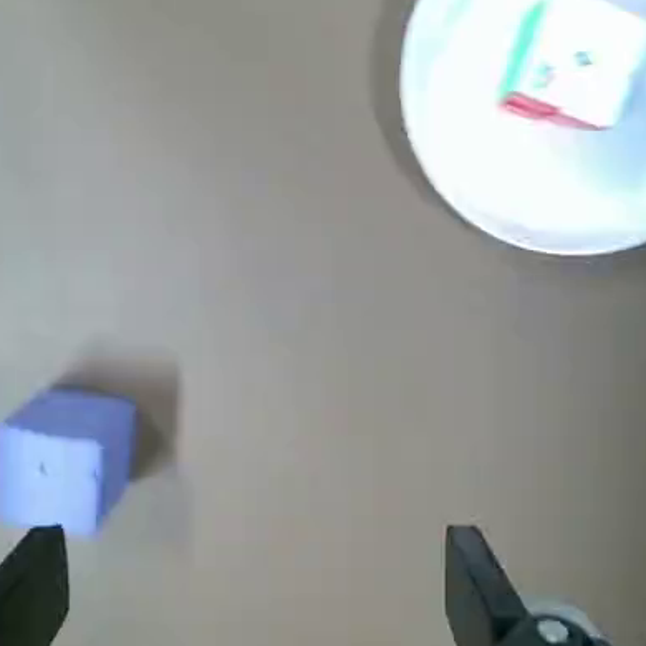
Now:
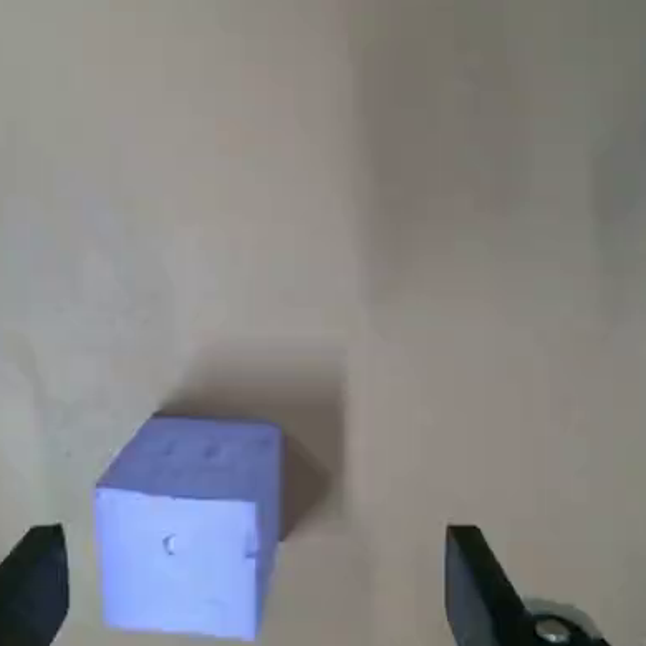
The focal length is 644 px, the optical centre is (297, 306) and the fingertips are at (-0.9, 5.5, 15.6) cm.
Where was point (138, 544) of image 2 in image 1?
[24, 465]
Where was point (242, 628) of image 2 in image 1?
[86, 525]
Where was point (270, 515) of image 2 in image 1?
[120, 459]
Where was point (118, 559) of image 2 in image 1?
[10, 473]
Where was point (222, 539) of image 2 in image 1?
[79, 466]
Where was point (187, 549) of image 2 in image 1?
[57, 471]
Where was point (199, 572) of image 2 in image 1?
[62, 487]
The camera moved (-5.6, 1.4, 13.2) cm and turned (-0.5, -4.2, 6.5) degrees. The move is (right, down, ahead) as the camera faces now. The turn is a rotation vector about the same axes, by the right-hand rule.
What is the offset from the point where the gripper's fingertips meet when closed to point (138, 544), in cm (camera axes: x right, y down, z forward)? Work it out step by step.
Match in image 1: (24, 465)
Lens distortion: small
Without the rotation = (24, 465) rotated by (0.5, 4.2, -6.5) degrees = (97, 481)
Parallax in y = 481 - 544 = -63 px
Pixels from centre = 481 - 306 = 175 px
Depth = (focal length × move down - pixels from centre × move ahead) / parallax = (644 × 1.4 - 175 × 13.2) / (-63) = (901.6 - 2310) / (-63) = -1408.4 / (-63) = 22.4 cm
Right of the camera = (x - centre x) × depth / focal length = (138 - 297) × 22.4 / 644 = -5.5 cm
Down from the camera = (y - centre y) × depth / focal length = (544 - 306) × 22.4 / 644 = 8.3 cm
From the fingertips = (right, down, depth) - fingertips = (-5.5, 8.3, 22.4) - (-0.9, 5.5, 15.6) = (-4.6, 2.8, 6.8) cm
Between the fingers? no
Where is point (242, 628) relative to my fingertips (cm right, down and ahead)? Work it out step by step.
Match in image 1: (86, 525)
Lens distortion: small
Without the rotation = (86, 525) rotated by (0.5, 4.2, -6.5) degrees = (163, 534)
Parallax in y = 534 - 628 = -94 px
Pixels from centre = 534 - 306 = 228 px
Depth = (focal length × move down - pixels from centre × move ahead) / parallax = (644 × 1.4 - 228 × 13.2) / (-94) = (901.6 - 3009.6) / (-94) = -2108 / (-94) = 22.4 cm
Right of the camera = (x - centre x) × depth / focal length = (242 - 297) × 22.4 / 644 = -1.9 cm
Down from the camera = (y - centre y) × depth / focal length = (628 - 306) × 22.4 / 644 = 11.2 cm
From the fingertips = (right, down, depth) - fingertips = (-1.9, 11.2, 22.4) - (-0.9, 5.5, 15.6) = (-1.0, 5.7, 6.8) cm
Between the fingers? no
